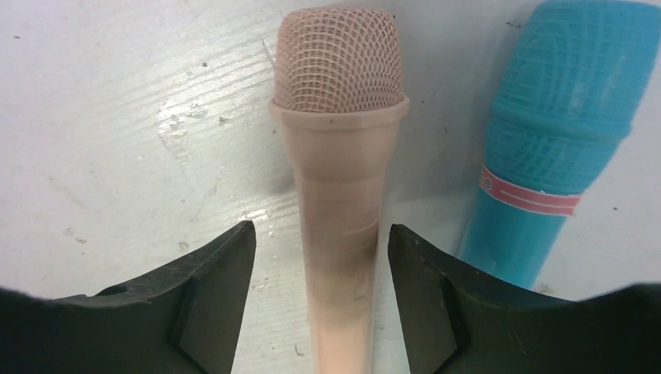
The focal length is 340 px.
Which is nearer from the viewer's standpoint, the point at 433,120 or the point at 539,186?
the point at 539,186

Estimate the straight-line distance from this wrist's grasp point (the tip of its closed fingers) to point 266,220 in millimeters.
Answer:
36

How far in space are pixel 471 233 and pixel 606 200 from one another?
0.245 feet

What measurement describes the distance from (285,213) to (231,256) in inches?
2.34

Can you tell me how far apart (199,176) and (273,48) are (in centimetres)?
7.0

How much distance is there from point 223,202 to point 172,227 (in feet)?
0.106

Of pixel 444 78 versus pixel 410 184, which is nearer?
pixel 444 78

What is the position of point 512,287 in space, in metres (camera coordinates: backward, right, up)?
(-0.078, 0.043, -0.023)

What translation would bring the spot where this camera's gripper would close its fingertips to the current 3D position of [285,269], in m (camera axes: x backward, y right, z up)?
(-0.035, -0.020, -0.027)

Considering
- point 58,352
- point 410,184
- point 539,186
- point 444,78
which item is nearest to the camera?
point 58,352

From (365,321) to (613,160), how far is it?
0.448ft

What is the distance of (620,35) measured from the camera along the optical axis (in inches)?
3.82

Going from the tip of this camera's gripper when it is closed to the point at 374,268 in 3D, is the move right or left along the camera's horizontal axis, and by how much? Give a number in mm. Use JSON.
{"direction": "right", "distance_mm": 23}

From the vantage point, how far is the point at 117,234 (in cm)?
17.8

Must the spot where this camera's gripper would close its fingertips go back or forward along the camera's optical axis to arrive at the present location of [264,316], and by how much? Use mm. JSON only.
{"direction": "forward", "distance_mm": 49}

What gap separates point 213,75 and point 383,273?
0.424 feet

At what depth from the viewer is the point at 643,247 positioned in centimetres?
17.2

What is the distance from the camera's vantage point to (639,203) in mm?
163

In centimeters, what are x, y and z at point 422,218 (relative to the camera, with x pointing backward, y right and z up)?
(-16.9, 4.7, -1.6)

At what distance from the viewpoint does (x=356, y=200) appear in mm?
122

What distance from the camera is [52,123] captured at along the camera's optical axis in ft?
0.507

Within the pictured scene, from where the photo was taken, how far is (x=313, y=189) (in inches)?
4.77

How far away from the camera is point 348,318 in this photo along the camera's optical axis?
0.491ft

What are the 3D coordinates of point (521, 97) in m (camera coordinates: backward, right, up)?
(-0.115, 0.066, 0.030)

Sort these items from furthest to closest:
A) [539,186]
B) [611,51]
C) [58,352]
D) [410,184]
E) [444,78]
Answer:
[410,184] → [444,78] → [539,186] → [611,51] → [58,352]

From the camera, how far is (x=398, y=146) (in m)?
0.154
